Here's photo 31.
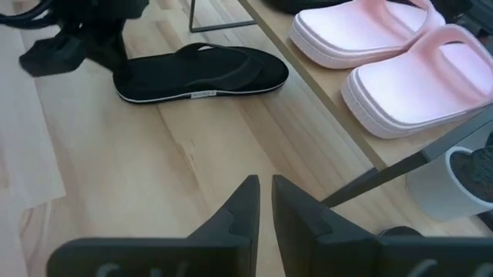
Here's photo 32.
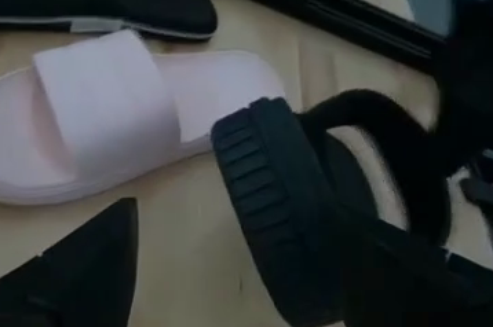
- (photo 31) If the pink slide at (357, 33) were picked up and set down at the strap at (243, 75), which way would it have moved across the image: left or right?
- left
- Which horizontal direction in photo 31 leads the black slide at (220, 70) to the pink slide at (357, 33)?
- right
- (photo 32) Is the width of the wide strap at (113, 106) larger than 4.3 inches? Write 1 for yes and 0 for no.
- 0
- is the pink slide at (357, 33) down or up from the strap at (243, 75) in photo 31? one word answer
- up
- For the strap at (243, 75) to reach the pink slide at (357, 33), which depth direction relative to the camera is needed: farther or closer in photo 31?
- closer
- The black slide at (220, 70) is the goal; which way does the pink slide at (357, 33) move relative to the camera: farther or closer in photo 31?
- farther
